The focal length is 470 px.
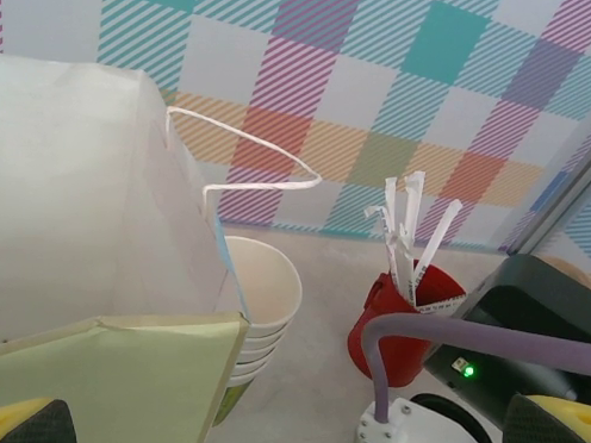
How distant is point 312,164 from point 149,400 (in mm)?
510

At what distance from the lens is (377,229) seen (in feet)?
2.58

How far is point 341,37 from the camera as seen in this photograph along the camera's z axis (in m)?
0.56

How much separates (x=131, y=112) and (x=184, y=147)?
9.1cm

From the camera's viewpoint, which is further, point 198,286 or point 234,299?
point 198,286

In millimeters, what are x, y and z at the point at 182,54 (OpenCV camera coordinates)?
(-124, -183, 519)

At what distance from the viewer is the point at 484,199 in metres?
0.81

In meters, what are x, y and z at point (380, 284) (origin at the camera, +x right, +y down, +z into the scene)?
(0.092, 0.068, 0.506)

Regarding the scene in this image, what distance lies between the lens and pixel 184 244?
25.4 centimetres

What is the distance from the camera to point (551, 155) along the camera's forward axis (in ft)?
2.56

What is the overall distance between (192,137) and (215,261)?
40.5cm

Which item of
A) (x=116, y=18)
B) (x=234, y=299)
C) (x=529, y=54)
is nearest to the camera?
(x=234, y=299)

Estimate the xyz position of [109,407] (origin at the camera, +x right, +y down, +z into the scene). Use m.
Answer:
(-0.072, 0.072, 0.174)

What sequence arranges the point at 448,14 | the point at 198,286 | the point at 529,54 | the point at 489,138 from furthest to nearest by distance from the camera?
the point at 489,138
the point at 529,54
the point at 448,14
the point at 198,286

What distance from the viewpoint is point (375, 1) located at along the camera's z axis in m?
0.54

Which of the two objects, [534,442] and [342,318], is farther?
[342,318]

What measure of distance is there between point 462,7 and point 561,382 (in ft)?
1.68

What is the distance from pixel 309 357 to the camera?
1.695 ft

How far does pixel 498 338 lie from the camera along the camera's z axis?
0.467 feet

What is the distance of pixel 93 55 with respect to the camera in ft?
1.62

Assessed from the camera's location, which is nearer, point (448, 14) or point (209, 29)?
point (209, 29)

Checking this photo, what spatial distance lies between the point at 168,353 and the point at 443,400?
14.73 inches

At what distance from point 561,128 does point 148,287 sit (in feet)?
2.30
